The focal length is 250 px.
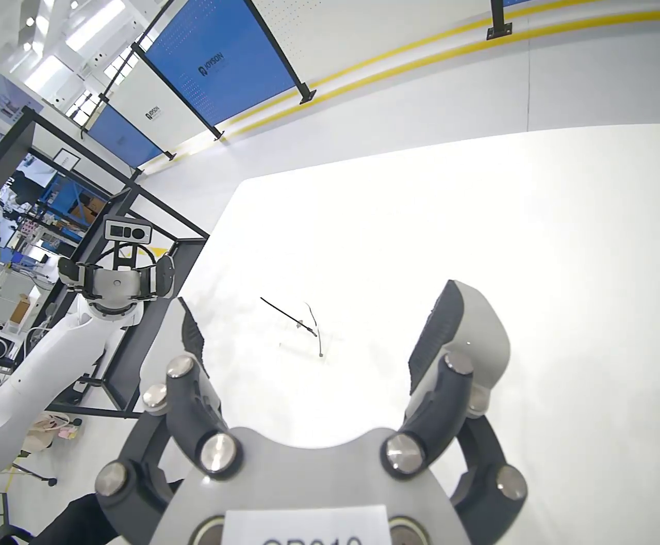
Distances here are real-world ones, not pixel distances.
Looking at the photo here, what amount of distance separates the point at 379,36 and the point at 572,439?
6.687 ft

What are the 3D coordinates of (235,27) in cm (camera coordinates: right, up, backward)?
(-53.4, 149.5, -149.3)

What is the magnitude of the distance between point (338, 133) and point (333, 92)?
46.5 cm

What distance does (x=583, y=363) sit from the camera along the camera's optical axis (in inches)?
8.19

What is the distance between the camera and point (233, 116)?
85.77 inches

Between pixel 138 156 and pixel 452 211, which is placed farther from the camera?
pixel 138 156

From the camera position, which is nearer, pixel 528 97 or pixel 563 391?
pixel 563 391

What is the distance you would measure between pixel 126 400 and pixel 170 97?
241.7 cm

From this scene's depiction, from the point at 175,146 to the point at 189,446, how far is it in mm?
3351

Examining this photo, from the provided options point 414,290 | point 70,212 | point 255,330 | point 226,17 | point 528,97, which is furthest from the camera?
point 70,212

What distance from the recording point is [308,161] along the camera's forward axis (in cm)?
165.6

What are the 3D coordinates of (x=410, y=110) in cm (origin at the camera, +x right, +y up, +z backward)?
(50.6, 87.5, -138.6)

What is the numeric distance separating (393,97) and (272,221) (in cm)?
143.9

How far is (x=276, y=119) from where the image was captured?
2.181m

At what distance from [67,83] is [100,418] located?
18.642 ft

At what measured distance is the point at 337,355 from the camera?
341 mm

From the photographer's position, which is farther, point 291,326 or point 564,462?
point 291,326

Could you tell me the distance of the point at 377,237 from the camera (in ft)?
1.295

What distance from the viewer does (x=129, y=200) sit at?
0.794 meters

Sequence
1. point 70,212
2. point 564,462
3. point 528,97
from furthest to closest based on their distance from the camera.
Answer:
point 70,212 → point 528,97 → point 564,462

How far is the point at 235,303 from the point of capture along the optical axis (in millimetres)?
500

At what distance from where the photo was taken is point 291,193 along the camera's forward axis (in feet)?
1.863

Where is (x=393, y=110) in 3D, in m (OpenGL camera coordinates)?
(0.427, 0.922, -1.461)
